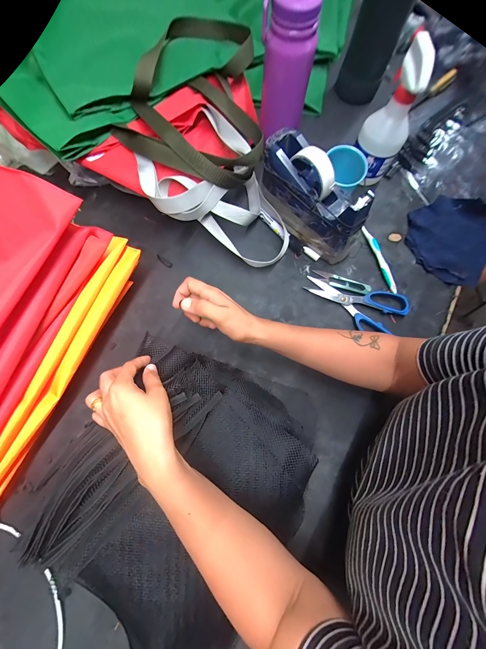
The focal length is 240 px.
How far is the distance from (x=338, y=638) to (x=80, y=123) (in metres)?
0.697

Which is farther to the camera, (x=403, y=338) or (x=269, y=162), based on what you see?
(x=269, y=162)

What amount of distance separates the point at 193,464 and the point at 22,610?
0.286m

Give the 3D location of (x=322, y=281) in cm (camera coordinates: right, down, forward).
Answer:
(14.1, -7.6, 43.6)

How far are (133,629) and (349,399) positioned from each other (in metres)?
0.405

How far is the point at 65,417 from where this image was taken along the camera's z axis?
0.381 metres

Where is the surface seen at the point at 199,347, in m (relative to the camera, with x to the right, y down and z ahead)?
(-0.073, 0.039, 0.413)

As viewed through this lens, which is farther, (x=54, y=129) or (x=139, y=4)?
(x=139, y=4)

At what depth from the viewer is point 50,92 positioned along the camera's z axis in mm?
415

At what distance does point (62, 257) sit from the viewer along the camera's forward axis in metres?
0.318

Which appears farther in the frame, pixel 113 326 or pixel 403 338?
pixel 113 326

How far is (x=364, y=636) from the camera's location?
0.622 feet

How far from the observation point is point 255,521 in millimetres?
274

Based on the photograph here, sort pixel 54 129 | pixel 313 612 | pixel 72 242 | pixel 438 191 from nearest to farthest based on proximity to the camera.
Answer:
pixel 313 612
pixel 72 242
pixel 54 129
pixel 438 191

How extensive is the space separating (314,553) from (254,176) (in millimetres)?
611

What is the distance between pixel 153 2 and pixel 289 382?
770mm

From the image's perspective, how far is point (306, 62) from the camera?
37.6 cm

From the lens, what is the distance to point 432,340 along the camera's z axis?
0.284 m

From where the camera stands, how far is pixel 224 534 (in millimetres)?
237

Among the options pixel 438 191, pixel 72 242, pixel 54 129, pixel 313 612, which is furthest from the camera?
pixel 438 191

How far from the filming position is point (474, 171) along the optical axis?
0.503 meters

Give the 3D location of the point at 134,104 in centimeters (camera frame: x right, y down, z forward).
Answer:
(-18.1, -36.7, 40.8)

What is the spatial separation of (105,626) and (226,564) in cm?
24.0
